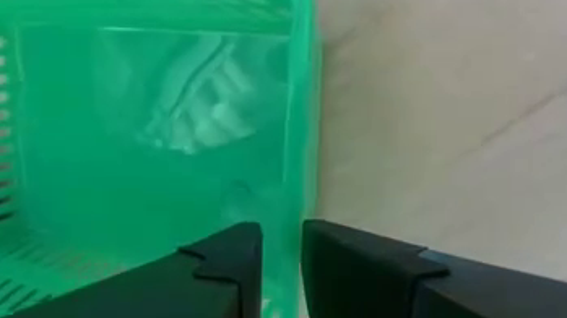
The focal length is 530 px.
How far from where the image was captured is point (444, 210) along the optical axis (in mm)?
169

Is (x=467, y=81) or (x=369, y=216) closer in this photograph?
(x=467, y=81)

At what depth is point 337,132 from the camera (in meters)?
0.18

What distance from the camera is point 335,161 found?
0.18 metres

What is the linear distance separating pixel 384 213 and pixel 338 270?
9.5 centimetres

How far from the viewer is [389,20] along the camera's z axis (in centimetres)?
16.2

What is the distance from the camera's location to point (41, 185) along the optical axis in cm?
20.7

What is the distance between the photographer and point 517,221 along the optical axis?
0.528 ft

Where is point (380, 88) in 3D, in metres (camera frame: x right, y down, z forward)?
(0.030, -0.022, 0.168)

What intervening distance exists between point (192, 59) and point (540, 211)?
0.12 meters

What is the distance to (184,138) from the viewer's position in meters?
0.18

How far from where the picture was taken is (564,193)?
0.15 meters

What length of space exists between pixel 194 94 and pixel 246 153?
0.087 feet

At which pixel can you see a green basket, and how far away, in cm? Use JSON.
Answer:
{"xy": [75, 153], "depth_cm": 19.8}

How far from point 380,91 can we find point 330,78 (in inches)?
0.67

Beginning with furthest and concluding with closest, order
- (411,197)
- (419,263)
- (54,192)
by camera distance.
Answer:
(54,192) > (411,197) > (419,263)

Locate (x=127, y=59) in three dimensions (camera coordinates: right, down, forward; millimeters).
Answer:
(-55, -35, 181)
